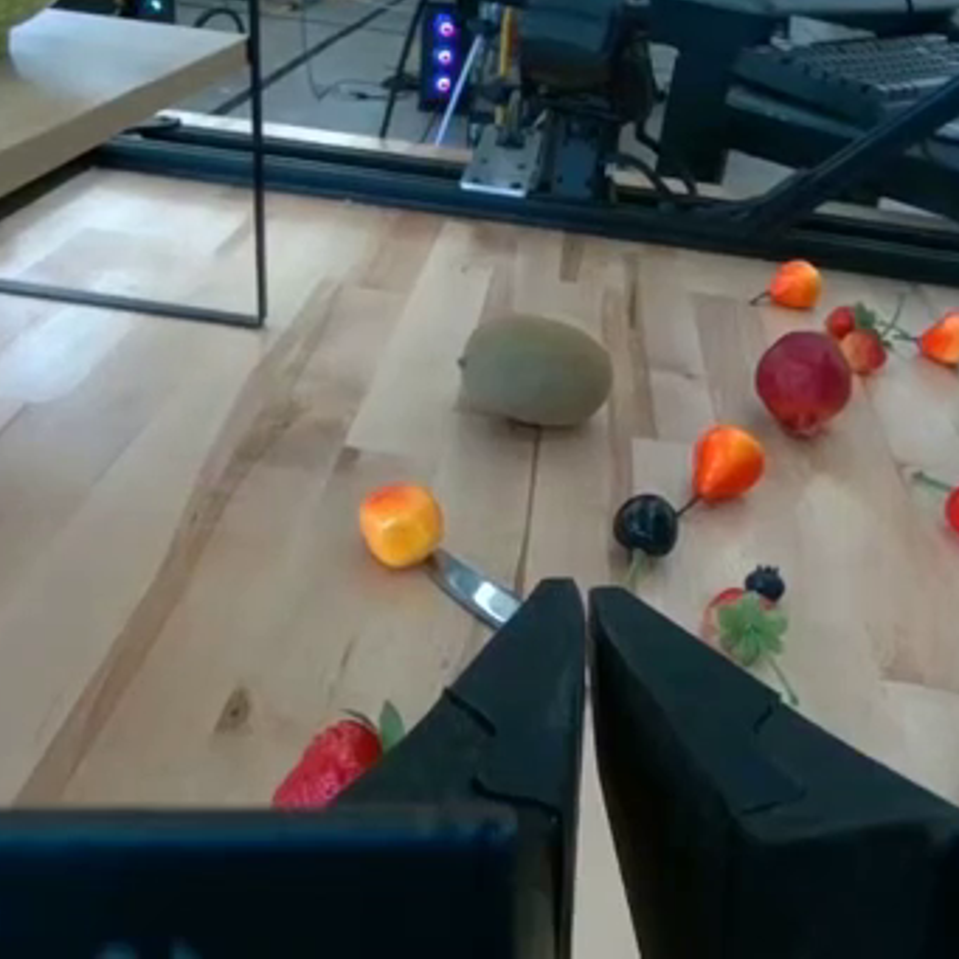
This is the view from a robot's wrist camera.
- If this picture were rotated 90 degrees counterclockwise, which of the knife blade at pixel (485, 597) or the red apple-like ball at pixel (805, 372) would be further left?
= the red apple-like ball
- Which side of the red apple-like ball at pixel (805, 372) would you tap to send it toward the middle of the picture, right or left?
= right
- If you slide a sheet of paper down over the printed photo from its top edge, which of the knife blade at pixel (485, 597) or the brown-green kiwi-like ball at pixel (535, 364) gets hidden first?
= the brown-green kiwi-like ball
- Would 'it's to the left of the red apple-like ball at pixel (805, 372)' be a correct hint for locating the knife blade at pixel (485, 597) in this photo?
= yes
